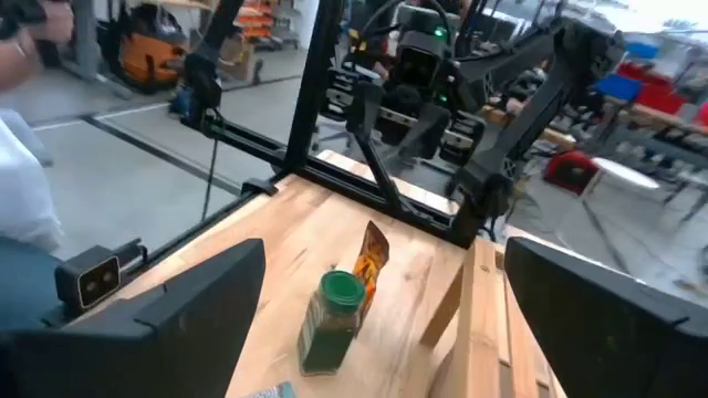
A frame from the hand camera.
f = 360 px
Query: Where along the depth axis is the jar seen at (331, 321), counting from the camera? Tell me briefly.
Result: Looks like 33.1 cm.
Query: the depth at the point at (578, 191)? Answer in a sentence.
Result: It's 355.4 cm away.
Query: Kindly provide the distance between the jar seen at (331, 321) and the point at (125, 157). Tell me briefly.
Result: Estimated: 199.7 cm.
